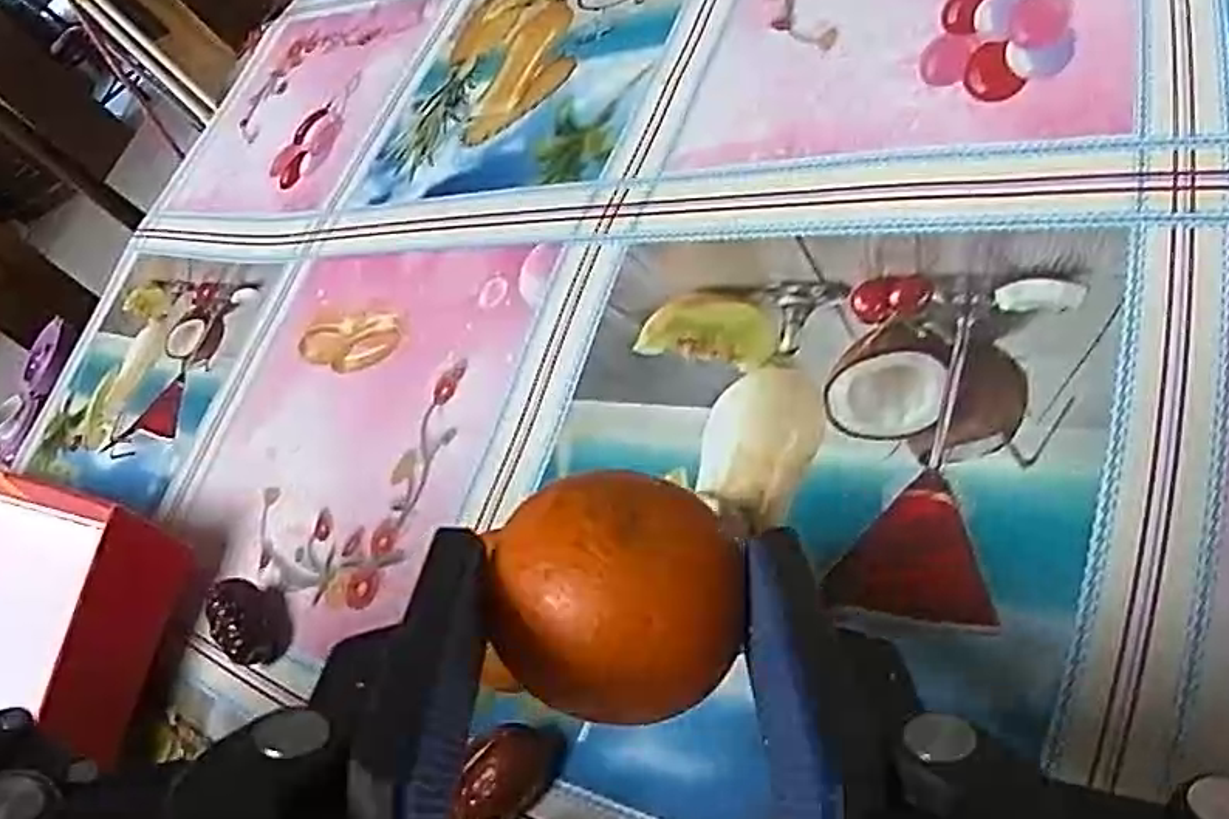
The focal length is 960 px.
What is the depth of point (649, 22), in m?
0.299
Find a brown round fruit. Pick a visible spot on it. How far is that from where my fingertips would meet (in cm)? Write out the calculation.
Where the fingertips would meet: at (617, 581), depth ≈ 12.9 cm
Brown round fruit: at (615, 573), depth ≈ 11.2 cm
Ahead = object depth - fingertip depth = 11.2 - 12.9 = -1.7 cm
Right of the fingertips ≈ 0.0 cm
Down from the fingertips ≈ -0.6 cm
Straight-line distance = √(ahead² + right² + down²) = √((-1.7)² + 0.0² + (-0.6)²) = 1.8 cm
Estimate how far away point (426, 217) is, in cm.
30.4
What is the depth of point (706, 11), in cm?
28.5
